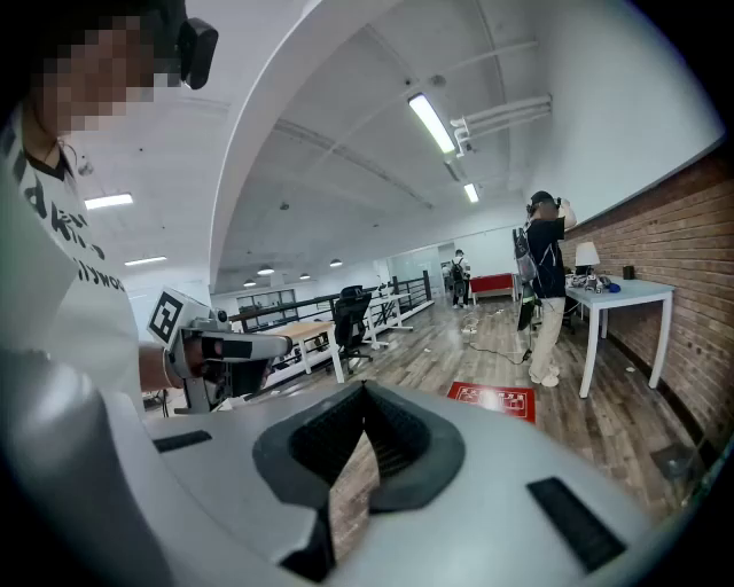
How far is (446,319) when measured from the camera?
3705mm

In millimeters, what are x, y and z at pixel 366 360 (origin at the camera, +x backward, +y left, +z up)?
(-2420, -14, -905)

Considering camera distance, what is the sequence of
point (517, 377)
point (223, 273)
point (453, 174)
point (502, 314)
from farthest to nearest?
point (223, 273) → point (502, 314) → point (453, 174) → point (517, 377)

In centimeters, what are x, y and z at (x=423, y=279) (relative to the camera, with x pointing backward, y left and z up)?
(-537.8, -185.9, 59.1)

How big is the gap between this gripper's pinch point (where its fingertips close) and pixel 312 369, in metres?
2.56

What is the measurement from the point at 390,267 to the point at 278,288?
3681mm

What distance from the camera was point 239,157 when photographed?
0.90 meters

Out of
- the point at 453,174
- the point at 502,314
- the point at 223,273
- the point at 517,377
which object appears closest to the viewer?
the point at 517,377

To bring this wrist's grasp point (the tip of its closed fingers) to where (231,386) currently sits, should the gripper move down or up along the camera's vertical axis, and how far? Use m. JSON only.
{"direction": "down", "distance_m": 0.073}

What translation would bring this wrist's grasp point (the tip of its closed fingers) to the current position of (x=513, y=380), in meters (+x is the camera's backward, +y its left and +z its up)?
(-1.122, -1.367, -0.706)

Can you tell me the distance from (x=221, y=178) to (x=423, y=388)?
8.523 ft

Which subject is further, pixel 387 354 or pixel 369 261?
pixel 369 261

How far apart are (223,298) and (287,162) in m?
4.91

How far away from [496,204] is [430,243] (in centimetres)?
237.1

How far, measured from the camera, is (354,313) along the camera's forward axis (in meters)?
2.10

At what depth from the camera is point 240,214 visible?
127.81 inches

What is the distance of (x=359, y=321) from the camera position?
2157 millimetres

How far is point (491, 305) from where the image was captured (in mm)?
3949

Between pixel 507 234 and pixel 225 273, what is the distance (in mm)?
8898

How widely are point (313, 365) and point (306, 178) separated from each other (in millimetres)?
3308

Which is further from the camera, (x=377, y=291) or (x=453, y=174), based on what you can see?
(x=377, y=291)

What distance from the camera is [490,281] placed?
13.795 feet

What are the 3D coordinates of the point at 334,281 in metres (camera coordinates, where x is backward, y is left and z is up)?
(-5.374, 0.975, 0.507)

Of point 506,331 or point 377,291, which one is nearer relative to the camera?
point 506,331

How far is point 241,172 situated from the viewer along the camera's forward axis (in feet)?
3.46

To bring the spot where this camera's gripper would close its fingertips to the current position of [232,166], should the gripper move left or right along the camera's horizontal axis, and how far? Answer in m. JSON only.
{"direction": "left", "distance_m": 1.019}

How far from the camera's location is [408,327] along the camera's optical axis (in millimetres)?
3511
